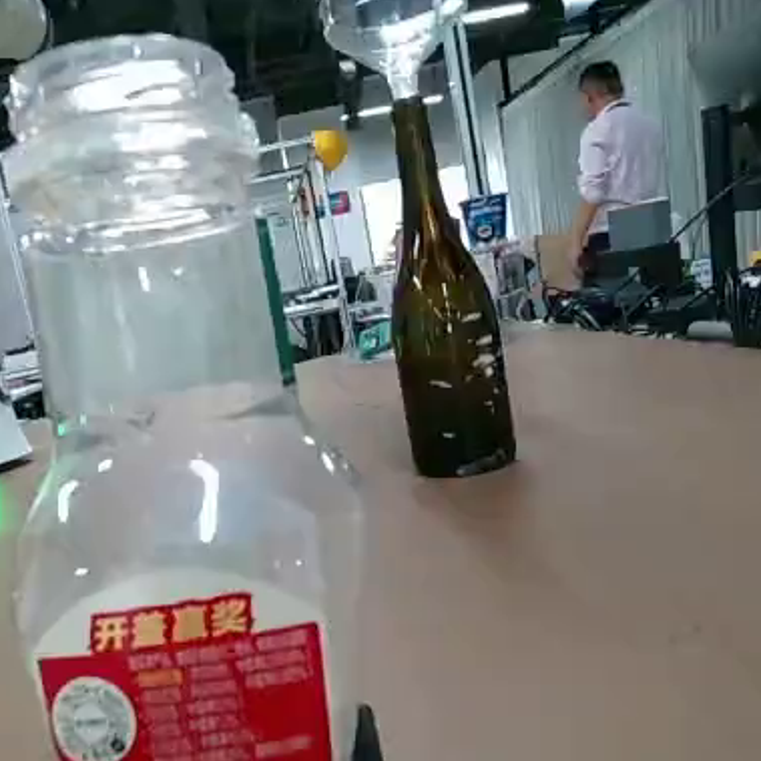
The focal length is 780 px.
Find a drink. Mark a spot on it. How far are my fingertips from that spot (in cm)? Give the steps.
Where the fingertips would meet: pixel (243, 735), depth ~ 15.6 cm
Drink: pixel (191, 545), depth ~ 10.7 cm
Ahead = object depth - fingertip depth = 10.7 - 15.6 = -4.9 cm
Right of the fingertips ~ -0.4 cm
Down from the fingertips ~ -4.3 cm
Distance = sqrt(ahead**2 + right**2 + down**2) = sqrt((-4.9)**2 + (-0.4)**2 + (-4.3)**2) = 6.5 cm
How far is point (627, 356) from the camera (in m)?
1.016
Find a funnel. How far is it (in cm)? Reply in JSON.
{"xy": [388, 23], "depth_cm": 57.4}
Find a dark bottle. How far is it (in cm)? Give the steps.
Location: (446, 318)
Opposite edges: (409, 98), (468, 475)
Size in the image = sqrt((468 - 409)**2 + (475 - 98)**2) = 382 px
Physical size ~ 29.4 cm
Distance from the camera = focal length * physical size / size in the image = 780 * 29.4 / 382 = 60.0 cm
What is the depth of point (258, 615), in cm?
10.7
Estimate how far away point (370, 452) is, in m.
0.769
